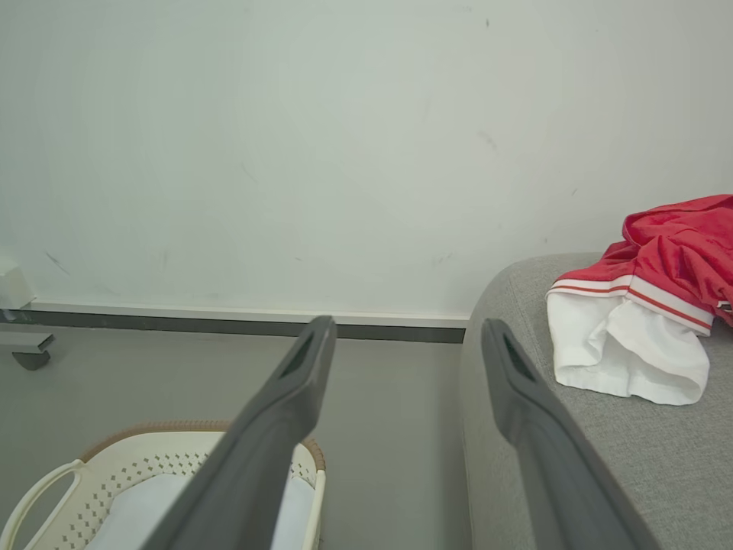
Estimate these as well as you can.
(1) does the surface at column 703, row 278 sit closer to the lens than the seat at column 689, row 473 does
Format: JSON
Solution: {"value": false}
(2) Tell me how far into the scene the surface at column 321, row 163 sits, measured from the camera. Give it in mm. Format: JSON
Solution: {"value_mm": 684}
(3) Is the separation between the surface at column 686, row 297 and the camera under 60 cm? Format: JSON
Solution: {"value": true}
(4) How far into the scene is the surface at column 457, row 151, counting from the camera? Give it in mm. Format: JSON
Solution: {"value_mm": 633}
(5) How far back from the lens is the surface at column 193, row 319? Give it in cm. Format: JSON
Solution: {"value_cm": 89}
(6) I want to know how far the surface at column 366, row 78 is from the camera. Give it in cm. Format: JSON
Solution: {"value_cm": 61}
